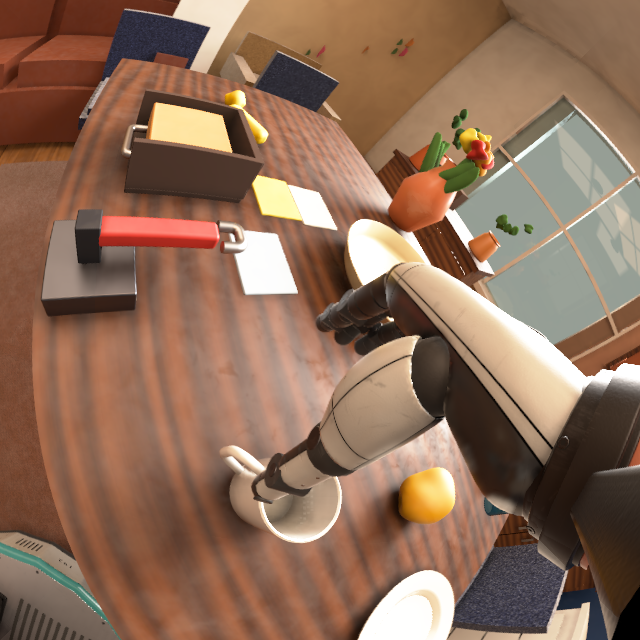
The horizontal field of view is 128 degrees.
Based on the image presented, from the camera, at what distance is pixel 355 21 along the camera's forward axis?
1.63 meters

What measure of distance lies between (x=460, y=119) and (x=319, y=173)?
1.66 metres

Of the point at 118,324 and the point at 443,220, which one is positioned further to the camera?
the point at 443,220

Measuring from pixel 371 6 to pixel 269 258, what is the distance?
3040 mm

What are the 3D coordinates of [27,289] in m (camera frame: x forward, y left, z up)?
(0.696, 1.139, 0.119)

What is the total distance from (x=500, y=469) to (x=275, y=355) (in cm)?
35.9

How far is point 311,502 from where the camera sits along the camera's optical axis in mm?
278

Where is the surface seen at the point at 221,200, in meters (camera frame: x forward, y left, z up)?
(0.476, 0.181, 0.220)

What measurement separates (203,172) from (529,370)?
0.49 m

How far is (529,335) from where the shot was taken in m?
0.08

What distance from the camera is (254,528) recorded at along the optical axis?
0.27 metres

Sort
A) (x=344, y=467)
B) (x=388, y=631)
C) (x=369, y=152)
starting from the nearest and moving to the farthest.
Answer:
(x=344, y=467)
(x=388, y=631)
(x=369, y=152)

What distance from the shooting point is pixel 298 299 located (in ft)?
1.57

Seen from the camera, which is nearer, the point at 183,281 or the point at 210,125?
the point at 183,281

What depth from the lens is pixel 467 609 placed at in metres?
0.57

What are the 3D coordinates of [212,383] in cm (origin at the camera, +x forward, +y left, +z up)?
(32.9, 13.2, -7.8)

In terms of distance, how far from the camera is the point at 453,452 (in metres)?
0.54

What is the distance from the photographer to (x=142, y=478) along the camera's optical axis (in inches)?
9.00

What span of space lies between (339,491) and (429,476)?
213 millimetres

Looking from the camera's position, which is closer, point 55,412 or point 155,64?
point 55,412

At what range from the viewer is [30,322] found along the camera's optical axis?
2.206 ft

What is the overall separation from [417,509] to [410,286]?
37.1 centimetres

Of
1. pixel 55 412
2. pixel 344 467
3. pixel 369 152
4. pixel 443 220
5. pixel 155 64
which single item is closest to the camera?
pixel 344 467
